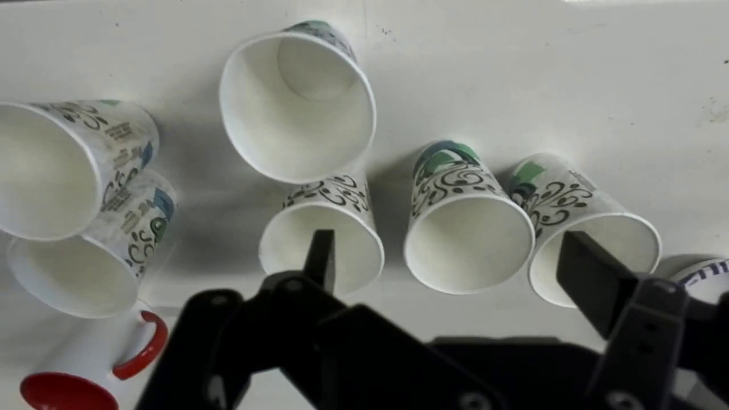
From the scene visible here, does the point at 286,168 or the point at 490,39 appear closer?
the point at 286,168

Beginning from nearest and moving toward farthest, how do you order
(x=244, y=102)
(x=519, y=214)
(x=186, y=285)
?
1. (x=244, y=102)
2. (x=519, y=214)
3. (x=186, y=285)

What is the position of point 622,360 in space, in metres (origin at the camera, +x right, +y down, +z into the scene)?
(0.049, 0.029, 0.080)

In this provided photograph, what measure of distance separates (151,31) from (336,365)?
0.318 metres

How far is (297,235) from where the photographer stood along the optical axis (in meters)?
0.342

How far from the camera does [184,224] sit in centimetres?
41.3

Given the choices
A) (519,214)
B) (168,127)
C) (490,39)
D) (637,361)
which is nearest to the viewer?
(637,361)

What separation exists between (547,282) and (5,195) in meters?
0.373

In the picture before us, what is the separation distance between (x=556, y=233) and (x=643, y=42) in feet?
0.555

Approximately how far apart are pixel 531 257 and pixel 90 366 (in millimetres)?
401

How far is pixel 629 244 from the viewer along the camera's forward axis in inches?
11.57

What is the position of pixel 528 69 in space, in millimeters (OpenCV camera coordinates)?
(125, -107, 326)

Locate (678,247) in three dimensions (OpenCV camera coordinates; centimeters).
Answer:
(31.7, 4.2, 42.8)

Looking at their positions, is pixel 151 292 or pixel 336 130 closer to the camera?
pixel 336 130

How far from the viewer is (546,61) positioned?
1.061ft

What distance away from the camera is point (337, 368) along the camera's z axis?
0.094 metres

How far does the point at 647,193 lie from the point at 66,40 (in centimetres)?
50.9

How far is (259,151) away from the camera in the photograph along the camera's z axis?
0.825 feet

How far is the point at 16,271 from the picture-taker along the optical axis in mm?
302

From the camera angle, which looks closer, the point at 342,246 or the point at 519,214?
the point at 519,214

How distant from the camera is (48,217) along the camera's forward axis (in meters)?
0.280

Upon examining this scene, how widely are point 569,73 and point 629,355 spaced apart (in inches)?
11.79

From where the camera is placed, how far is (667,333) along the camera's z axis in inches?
3.52
